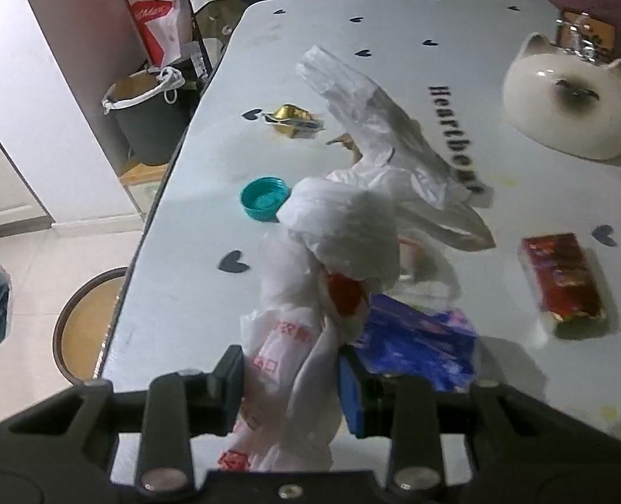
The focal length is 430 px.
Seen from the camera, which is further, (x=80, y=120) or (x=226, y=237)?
(x=80, y=120)

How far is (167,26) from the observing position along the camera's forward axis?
116.1 centimetres

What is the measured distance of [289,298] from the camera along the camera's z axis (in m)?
0.136

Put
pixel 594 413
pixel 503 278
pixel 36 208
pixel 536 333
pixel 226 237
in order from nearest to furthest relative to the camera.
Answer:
pixel 594 413, pixel 536 333, pixel 503 278, pixel 226 237, pixel 36 208

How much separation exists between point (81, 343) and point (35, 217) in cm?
117.5

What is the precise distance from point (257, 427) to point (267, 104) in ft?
1.729

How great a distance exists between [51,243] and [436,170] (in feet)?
6.099

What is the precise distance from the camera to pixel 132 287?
0.404 meters

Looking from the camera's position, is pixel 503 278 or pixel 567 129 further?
pixel 567 129

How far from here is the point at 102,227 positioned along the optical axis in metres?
1.560

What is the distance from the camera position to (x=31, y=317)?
1377mm

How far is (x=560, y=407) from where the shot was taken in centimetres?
26.7

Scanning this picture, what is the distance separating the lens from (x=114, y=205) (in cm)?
148.5

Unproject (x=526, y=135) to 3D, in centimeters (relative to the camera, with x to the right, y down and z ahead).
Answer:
(26.0, -14.0, 46.1)

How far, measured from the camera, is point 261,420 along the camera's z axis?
0.122m

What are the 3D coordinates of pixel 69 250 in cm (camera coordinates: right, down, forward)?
(-97.6, -0.4, 156.0)

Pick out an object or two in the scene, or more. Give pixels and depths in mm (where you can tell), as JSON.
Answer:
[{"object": "crumpled white plastic bag", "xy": [343, 242], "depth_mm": 135}, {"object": "red packet", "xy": [563, 285], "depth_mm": 300}, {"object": "white table", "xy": [546, 195], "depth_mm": 399}, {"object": "cat-shaped bowl", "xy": [572, 103], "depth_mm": 385}, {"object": "gold wrapper", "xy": [294, 120], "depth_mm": 510}, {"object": "blue wrapper", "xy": [419, 340]}]

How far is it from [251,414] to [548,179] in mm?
419
